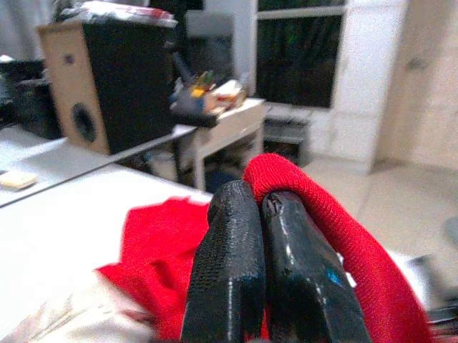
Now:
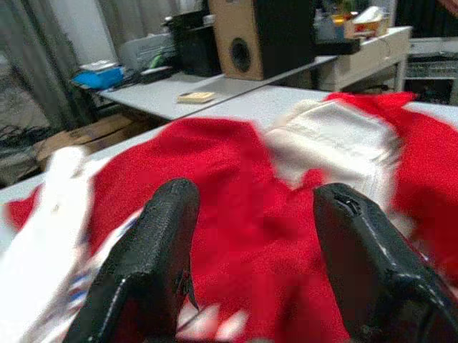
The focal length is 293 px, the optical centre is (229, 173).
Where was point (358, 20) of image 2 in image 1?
[218, 92]
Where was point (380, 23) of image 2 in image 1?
[238, 96]
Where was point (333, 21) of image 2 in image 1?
[194, 92]
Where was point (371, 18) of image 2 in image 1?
[229, 91]
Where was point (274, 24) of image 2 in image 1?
[122, 95]
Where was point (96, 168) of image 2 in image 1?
out of view
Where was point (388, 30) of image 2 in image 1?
[246, 101]
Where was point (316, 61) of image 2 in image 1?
[174, 133]
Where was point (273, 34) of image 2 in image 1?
[122, 106]
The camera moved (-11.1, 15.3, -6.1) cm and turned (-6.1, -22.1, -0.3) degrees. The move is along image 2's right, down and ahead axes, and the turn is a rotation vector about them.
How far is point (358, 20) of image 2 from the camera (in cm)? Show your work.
Match in image 1: (218, 92)
Lens distortion: small
Corrected for the turn = (218, 92) rotated by (6.1, 22.1, 0.3) degrees = (338, 51)
Shift in y = 51 - 20 = 31 px
Pixels from centre = 51 - 173 = -122 px
Depth = (focal length * move down - pixels from centre * move ahead) / shift = (293 * 15.3 - (-122) * (-6.1)) / 31 = (4482.9 - 744.2) / 31 = 3738.7 / 31 = 120.6 cm
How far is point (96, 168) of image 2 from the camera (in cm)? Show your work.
Match in image 1: out of view, so can't triangulate
Depth: about 43.8 cm
